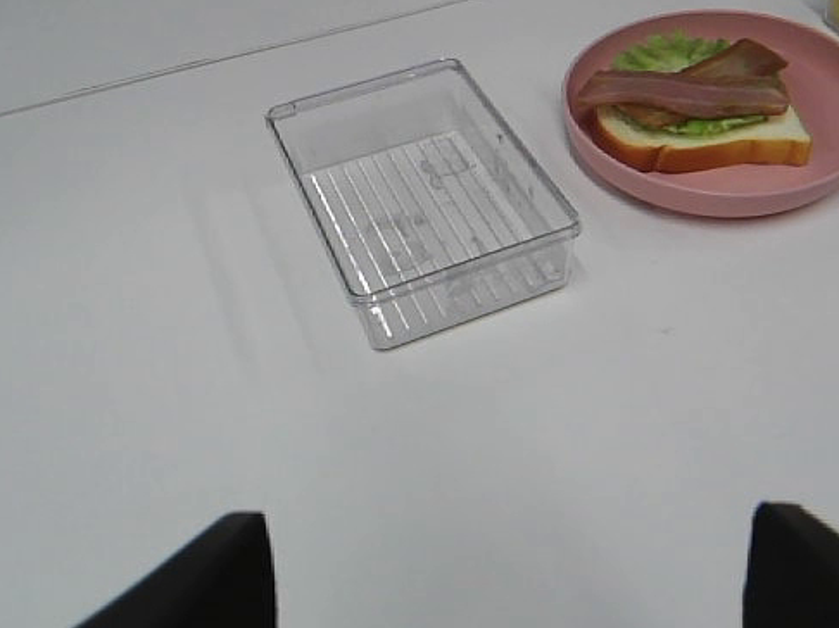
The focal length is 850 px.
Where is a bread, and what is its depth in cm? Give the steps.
Pixel: (775, 140)
Opposite edges: (596, 138), (810, 140)
Apparent span = √((810 - 596)² + (140 - 138)²) = 214 px
True span ≈ 13.5 cm
Distance = focal length × true span / apparent span = 850 × 13.5 / 214 = 53.6 cm
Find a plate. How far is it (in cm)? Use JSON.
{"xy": [832, 87], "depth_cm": 58.9}
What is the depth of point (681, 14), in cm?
63.0
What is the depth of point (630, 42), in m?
0.626
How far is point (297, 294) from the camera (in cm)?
50.3
